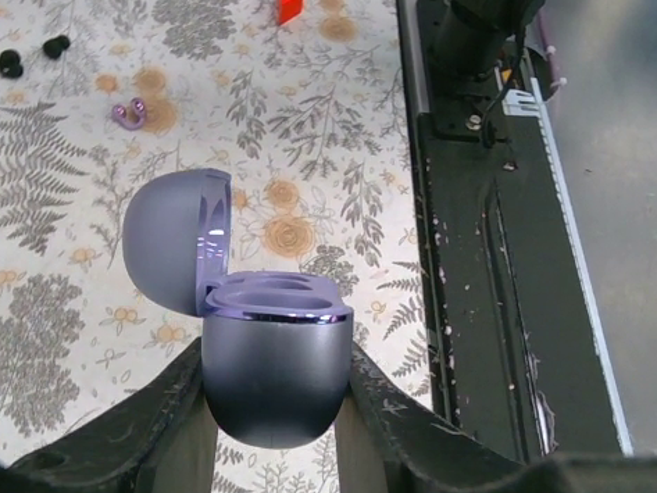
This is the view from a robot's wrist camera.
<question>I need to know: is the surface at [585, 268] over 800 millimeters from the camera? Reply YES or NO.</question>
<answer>NO</answer>
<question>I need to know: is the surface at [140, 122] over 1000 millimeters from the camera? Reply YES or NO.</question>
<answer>NO</answer>
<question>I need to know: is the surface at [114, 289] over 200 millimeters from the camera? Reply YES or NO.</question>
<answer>YES</answer>
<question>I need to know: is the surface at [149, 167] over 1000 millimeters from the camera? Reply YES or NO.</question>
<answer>NO</answer>
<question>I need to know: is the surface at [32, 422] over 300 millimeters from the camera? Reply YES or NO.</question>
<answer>YES</answer>
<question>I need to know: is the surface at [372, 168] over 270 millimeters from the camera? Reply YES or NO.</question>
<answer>YES</answer>
